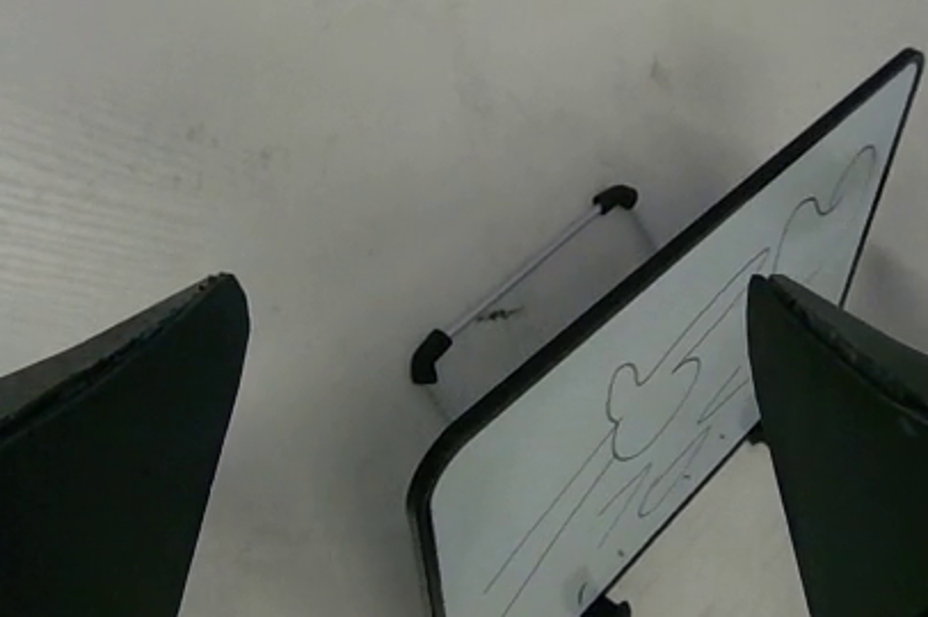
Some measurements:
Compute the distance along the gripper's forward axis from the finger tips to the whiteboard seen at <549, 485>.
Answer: 3.3 centimetres.
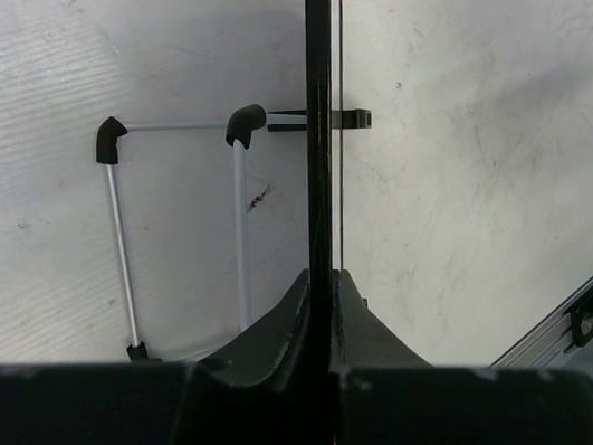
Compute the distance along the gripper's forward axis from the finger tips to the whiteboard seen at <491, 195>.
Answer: 22.3 centimetres.
